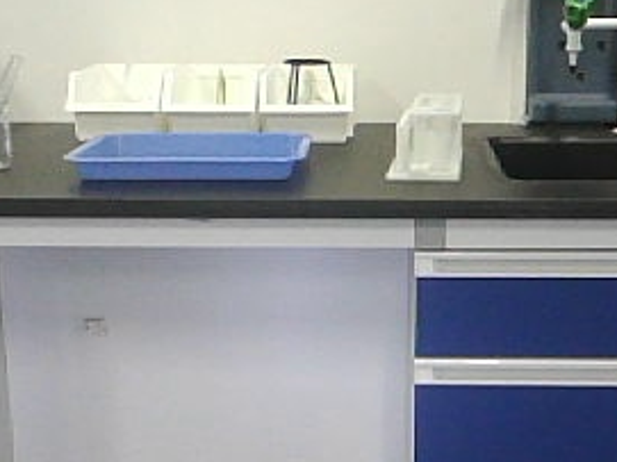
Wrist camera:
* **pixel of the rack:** 429,139
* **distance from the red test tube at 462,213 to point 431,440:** Not in the image.
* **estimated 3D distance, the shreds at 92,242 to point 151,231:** Can't see any shreds.
